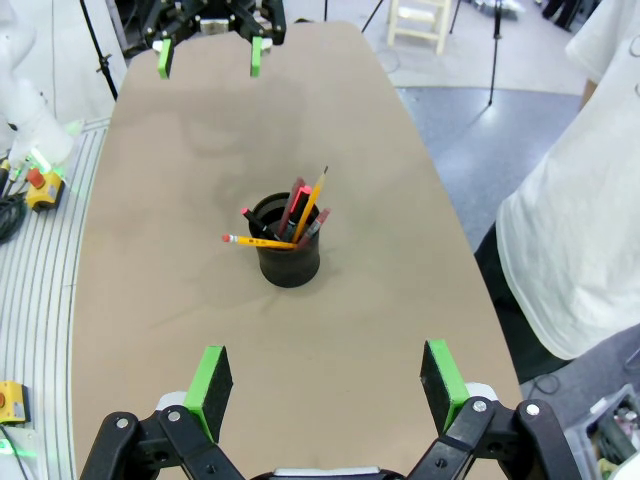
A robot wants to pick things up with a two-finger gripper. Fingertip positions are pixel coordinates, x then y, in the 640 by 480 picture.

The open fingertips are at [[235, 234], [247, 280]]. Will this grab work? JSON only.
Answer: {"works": false, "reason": "off_balance"}

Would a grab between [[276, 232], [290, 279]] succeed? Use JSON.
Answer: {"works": true}

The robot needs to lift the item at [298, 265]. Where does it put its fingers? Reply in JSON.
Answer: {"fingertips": [[311, 211], [325, 264]]}

